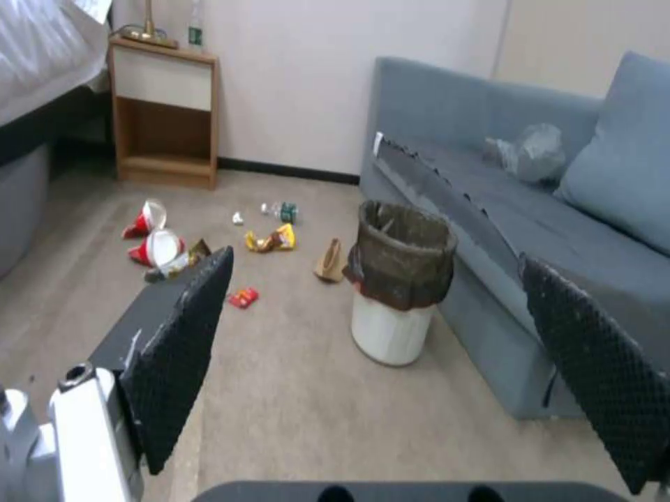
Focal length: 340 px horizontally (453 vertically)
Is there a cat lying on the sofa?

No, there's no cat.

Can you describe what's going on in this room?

A robot's dark gripper fingers frame a room where crumpled cups, wrappers and a plastic bottle lie scattered on the floor. A white bin with a dark liner stands beside a blue-grey sofa. A small wooden nightstand is against the back wall, next to a bed with white bedding.

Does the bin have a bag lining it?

Yes, a dark plastic one.

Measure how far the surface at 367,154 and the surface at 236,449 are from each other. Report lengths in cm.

148.7 cm

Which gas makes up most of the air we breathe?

Nitrogen.

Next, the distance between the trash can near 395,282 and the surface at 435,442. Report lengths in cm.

26.1 cm

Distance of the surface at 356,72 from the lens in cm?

182.3 cm

